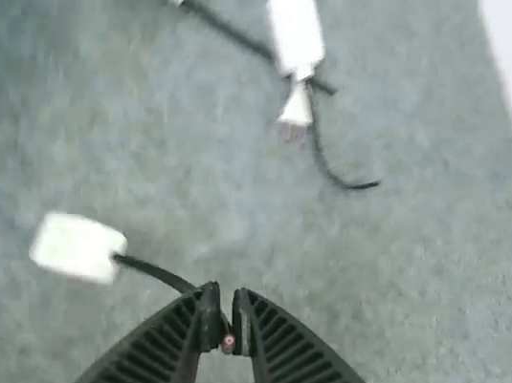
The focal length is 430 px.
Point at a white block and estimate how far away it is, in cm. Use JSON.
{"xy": [77, 248], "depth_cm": 27.3}
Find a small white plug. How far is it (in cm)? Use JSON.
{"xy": [297, 110], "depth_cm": 33.4}
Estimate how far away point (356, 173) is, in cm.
35.9
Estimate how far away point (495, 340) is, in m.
0.43
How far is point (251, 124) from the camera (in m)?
0.32
